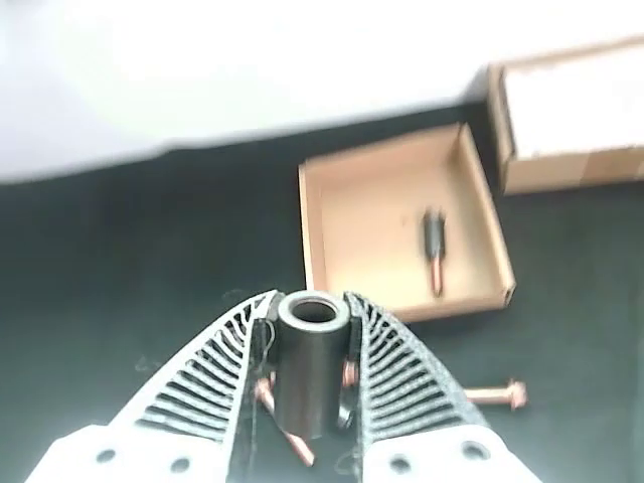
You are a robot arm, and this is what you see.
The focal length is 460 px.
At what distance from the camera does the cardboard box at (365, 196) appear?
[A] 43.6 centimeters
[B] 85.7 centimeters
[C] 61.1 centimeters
A
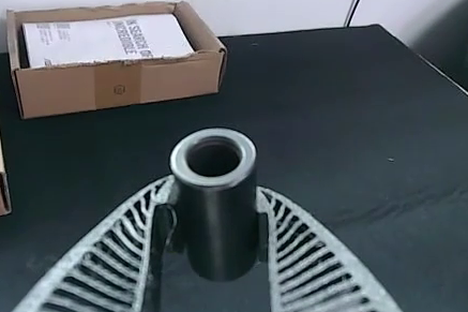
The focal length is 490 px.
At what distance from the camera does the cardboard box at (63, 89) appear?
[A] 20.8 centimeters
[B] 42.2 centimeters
B
